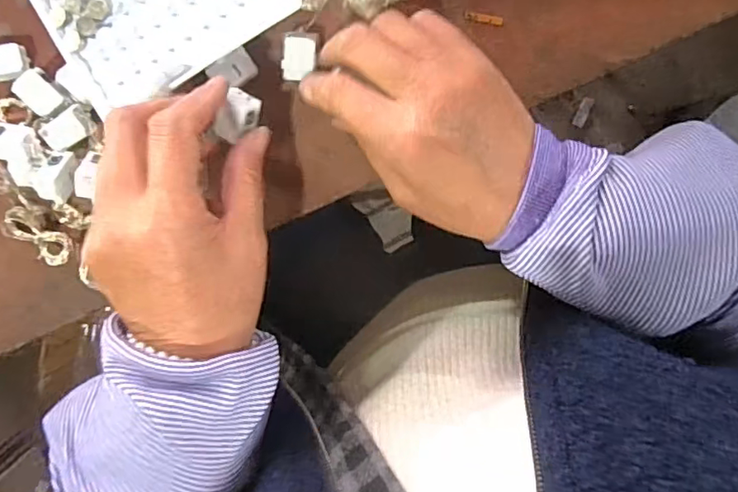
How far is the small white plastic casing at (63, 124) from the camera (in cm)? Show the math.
Opposite edges: (43, 140), (90, 112)
Physical size ≈ 3.3 cm
Size in the image = √((90 - 43)² + (140 - 112)²) = 55 px
Focal length ≈ 550 px
Distance from the camera = focal length · physical size / size in the image = 550 · 3.3 / 55 = 33.0 cm
